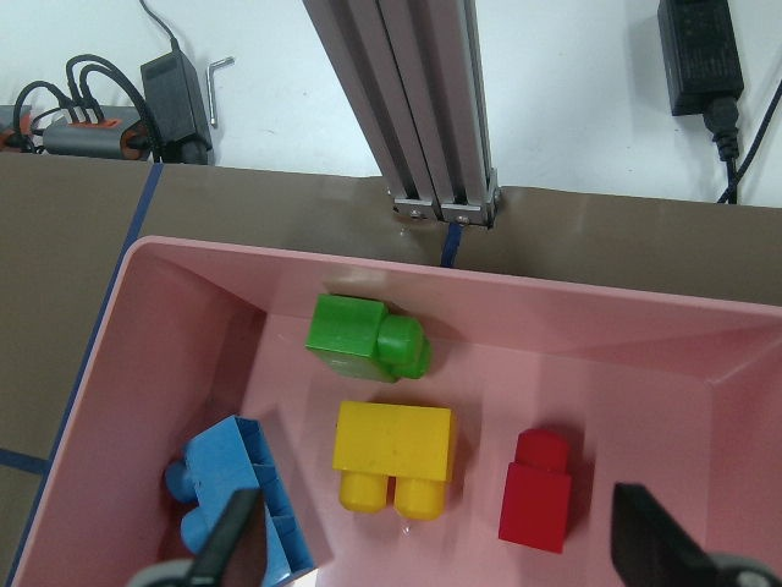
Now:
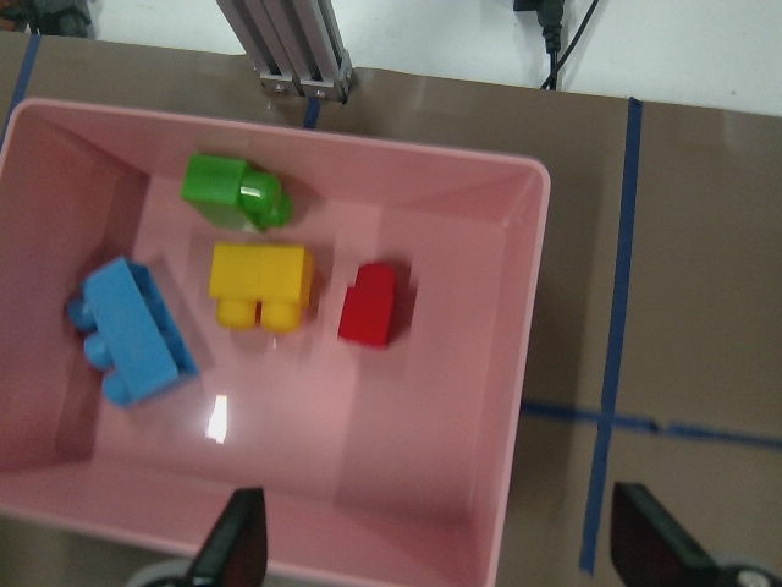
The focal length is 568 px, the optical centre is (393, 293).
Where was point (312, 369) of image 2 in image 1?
[457, 568]
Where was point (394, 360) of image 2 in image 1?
[568, 561]
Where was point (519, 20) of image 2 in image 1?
[681, 125]
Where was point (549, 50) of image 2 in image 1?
[724, 158]
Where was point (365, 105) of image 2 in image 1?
[516, 230]
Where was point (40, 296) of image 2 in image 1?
[137, 462]
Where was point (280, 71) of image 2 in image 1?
[418, 195]
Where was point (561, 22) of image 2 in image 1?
[736, 125]
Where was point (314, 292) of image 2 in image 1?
[458, 462]
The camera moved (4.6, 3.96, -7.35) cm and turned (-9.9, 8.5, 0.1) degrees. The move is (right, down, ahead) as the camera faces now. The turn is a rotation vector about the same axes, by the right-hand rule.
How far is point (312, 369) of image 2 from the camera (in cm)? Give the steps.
Match in image 1: (457, 568)
Lens distortion: small
With the camera's turn undone = (457, 568) rotated by (9.9, -8.5, -0.1) degrees = (371, 454)
Shift in y = 454 - 369 = 85 px
Pixels from centre = 454 - 293 = 161 px
Depth = (focal length * move down - pixels from centre * move ahead) / shift = (568 * 3.96 - 161 * (-7.35)) / 85 = (2249.28 - (-1183.35)) / 85 = 3432.63 / 85 = 40.4 cm
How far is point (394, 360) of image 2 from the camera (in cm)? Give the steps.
Match in image 1: (568, 561)
Lens distortion: small
With the camera's turn undone = (568, 561) rotated by (9.9, -8.5, -0.1) degrees = (472, 442)
Shift in y = 442 - 360 = 82 px
Pixels from centre = 442 - 293 = 149 px
Depth = (focal length * move down - pixels from centre * move ahead) / shift = (568 * 3.96 - 149 * (-7.35)) / 82 = (2249.28 - (-1095.15)) / 82 = 3344.43 / 82 = 40.8 cm
